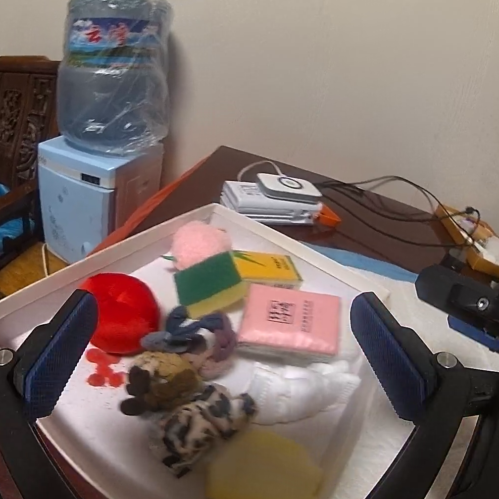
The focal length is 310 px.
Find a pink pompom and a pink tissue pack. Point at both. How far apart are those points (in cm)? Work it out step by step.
Pink pompom: pixel (200, 241), depth ≈ 30.4 cm
Pink tissue pack: pixel (292, 324), depth ≈ 19.7 cm
Difference across the image ≈ 8.5 cm
Depth difference = 30.4 - 19.7 = 10.7 cm
Distance = √(difference across the image² + depth difference²) = √(8.5² + 10.7²) = 13.7 cm
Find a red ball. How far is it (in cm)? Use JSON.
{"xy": [124, 314], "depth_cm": 19.8}
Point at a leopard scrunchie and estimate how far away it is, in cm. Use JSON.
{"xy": [203, 427], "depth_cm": 13.3}
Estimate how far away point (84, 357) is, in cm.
20.0
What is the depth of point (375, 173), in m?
0.740
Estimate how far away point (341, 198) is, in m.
0.638
